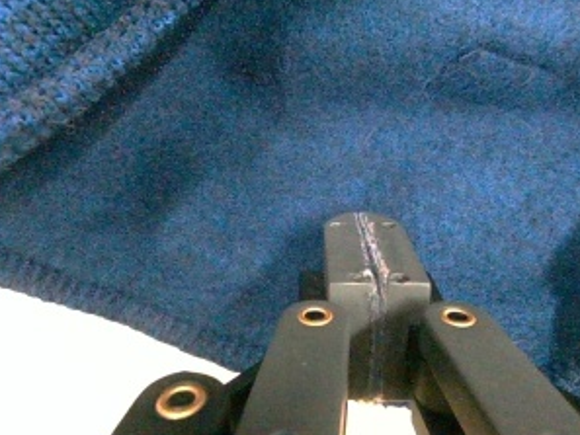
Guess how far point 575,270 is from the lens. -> 10.9 centimetres
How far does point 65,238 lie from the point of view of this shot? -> 10.0 centimetres
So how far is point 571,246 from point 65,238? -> 12.8 centimetres
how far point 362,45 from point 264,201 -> 4.2 centimetres
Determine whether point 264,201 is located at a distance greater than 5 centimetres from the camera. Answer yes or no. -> yes
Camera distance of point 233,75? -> 10.1 centimetres
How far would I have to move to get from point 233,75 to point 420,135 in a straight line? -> 4.7 centimetres
